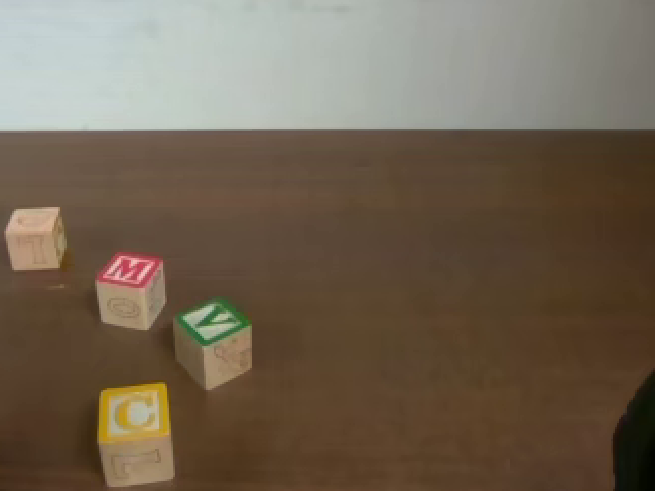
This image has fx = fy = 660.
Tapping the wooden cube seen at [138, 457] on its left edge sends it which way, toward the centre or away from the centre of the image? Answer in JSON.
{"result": "toward the centre"}
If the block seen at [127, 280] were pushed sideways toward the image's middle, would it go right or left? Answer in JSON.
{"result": "right"}
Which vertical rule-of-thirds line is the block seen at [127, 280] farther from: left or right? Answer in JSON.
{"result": "right"}
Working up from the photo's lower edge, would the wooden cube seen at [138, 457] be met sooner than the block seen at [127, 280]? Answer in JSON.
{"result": "yes"}
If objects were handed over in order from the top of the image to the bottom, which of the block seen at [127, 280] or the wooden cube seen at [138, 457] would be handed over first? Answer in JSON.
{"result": "the block"}
